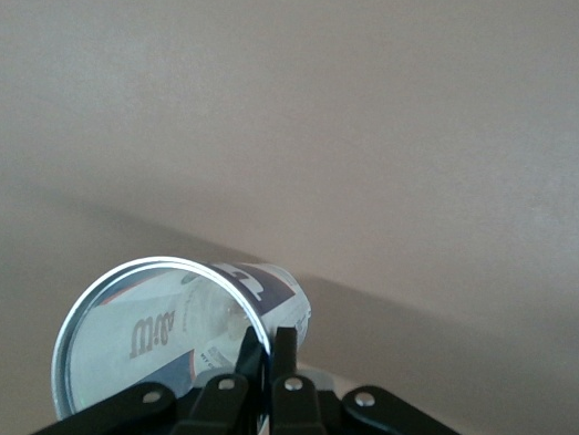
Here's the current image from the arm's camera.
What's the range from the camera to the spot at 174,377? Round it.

Looks like 20 cm.

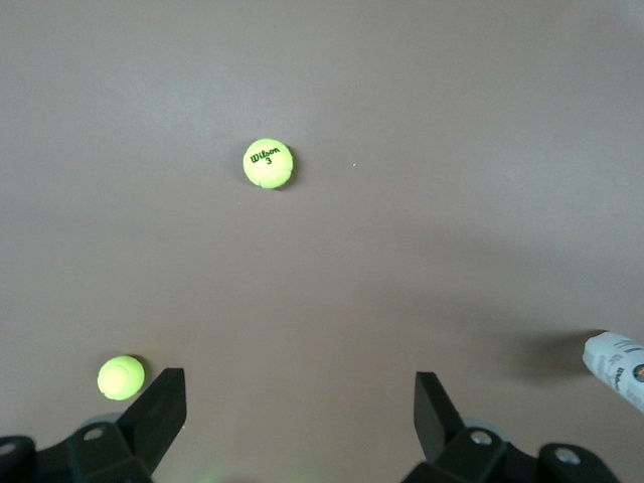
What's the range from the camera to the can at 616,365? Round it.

Looks like 53 cm.

